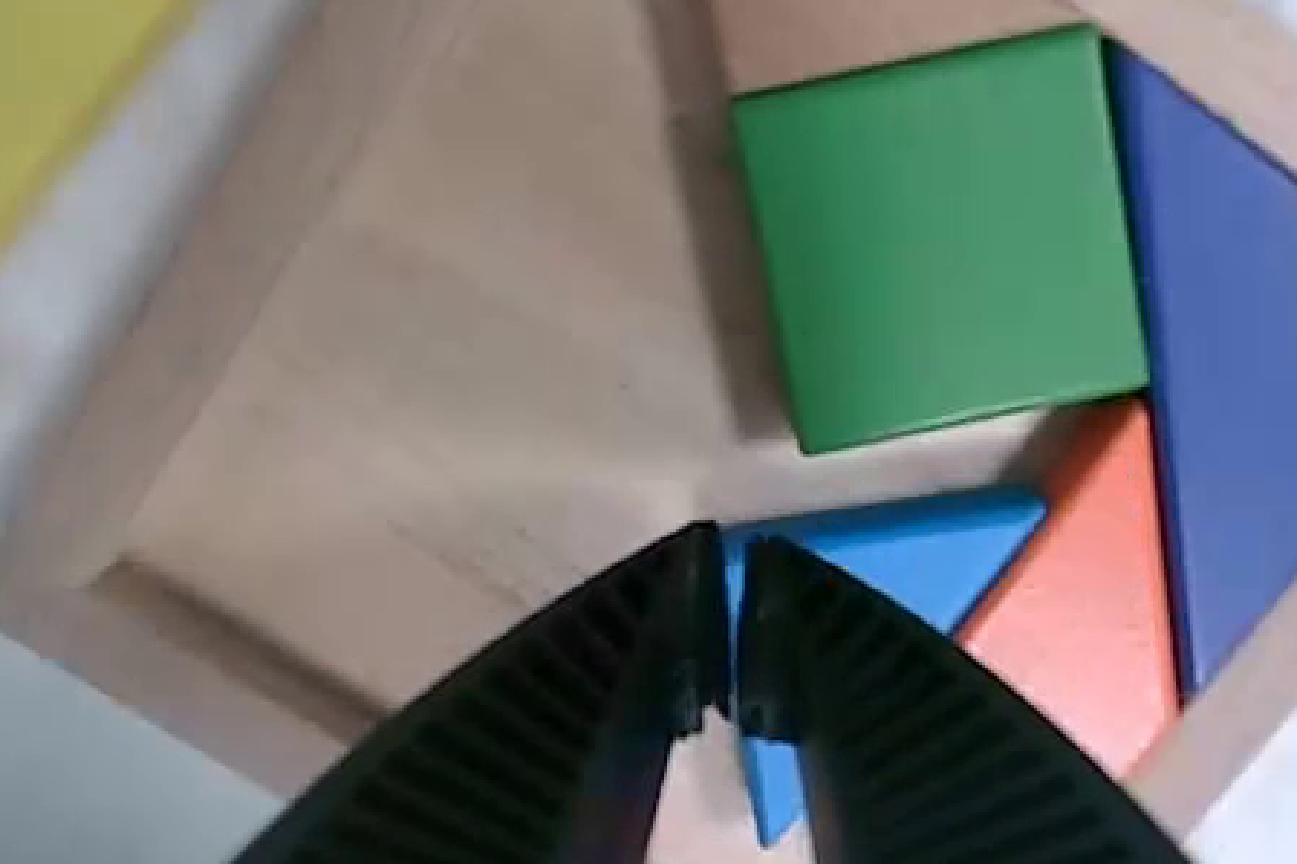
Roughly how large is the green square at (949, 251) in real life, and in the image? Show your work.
Physical size ≈ 3.4 cm
Endpoints: (912, 61), (981, 415)
Size in the image = √((981 − 912)² + (415 − 61)²) = 361 px
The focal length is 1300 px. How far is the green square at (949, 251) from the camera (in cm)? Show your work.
Depth = focal length × physical size ÷ size in the image = 1300 × 3.4 ÷ 361 = 12.2 cm
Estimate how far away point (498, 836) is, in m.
0.089
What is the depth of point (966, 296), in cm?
12.3
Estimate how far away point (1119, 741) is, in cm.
13.5
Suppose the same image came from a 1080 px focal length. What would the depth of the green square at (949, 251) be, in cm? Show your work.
Depth = focal length × physical size ÷ size in the image = 1080 × 3.4 ÷ 361 = 10.2 cm
